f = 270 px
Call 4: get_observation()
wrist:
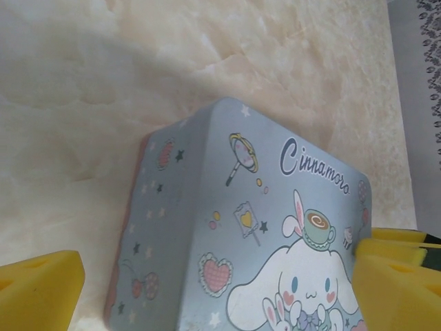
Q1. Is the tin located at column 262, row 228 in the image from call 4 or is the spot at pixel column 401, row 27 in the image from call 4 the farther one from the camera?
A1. Of the two, the tin located at column 262, row 228 in the image from call 4 and the spot at pixel column 401, row 27 in the image from call 4, the farther is the spot at pixel column 401, row 27 in the image from call 4.

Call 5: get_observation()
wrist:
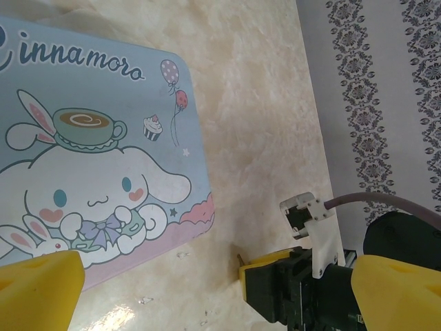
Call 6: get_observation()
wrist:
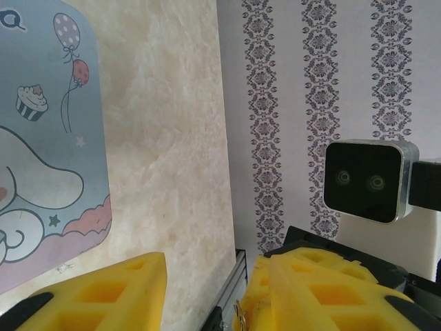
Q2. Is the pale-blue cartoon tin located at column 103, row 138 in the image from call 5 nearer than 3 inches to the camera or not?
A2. no

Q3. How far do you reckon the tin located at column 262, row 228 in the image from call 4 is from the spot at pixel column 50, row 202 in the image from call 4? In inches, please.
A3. Between the tin located at column 262, row 228 in the image from call 4 and the spot at pixel column 50, row 202 in the image from call 4, the distance is 4.3 inches.

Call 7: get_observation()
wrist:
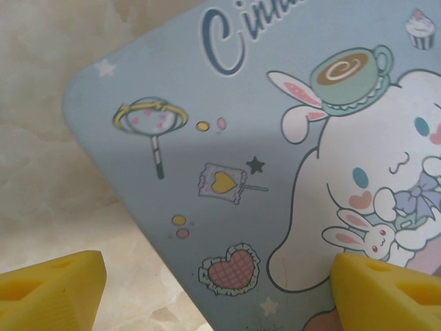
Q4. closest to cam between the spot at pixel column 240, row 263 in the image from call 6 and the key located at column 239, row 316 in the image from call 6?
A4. Comparing the spot at pixel column 240, row 263 in the image from call 6 with the key located at column 239, row 316 in the image from call 6, the nearer to the camera is the key located at column 239, row 316 in the image from call 6.

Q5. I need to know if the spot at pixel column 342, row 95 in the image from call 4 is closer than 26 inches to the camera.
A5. yes

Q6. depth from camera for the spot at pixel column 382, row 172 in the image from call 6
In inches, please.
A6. The depth of the spot at pixel column 382, row 172 in the image from call 6 is 5.4 inches.

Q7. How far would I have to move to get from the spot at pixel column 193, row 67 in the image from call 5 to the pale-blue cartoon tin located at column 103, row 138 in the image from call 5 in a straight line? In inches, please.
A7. The vector from the spot at pixel column 193, row 67 in the image from call 5 to the pale-blue cartoon tin located at column 103, row 138 in the image from call 5 has a length of 7.8 inches.

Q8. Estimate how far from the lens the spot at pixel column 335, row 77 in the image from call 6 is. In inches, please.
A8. The camera is separated from the spot at pixel column 335, row 77 in the image from call 6 by 23.1 inches.

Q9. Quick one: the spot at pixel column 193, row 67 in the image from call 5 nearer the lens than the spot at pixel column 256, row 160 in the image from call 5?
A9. yes

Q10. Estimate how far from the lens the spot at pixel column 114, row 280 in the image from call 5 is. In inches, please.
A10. The camera depth at the spot at pixel column 114, row 280 in the image from call 5 is 8.4 inches.

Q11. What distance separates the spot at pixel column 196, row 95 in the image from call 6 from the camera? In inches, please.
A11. Measured from the camera, the spot at pixel column 196, row 95 in the image from call 6 is 18.2 inches away.

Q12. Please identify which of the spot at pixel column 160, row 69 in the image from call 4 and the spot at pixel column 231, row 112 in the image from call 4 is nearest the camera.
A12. The spot at pixel column 160, row 69 in the image from call 4 and the spot at pixel column 231, row 112 in the image from call 4 differ in depth, and the closer of them is the spot at pixel column 231, row 112 in the image from call 4.

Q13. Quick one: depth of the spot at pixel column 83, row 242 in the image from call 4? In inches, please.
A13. Measured from the camera, the spot at pixel column 83, row 242 in the image from call 4 is 5.8 inches away.

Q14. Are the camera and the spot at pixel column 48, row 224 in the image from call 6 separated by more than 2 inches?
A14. yes

